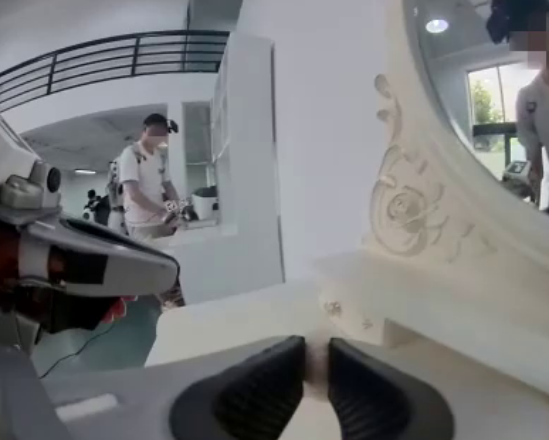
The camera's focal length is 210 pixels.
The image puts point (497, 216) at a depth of 6.3 inches.
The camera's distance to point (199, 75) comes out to 111.0 inches.
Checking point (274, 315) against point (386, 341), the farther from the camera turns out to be point (274, 315).
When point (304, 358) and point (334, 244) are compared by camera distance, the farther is point (334, 244).
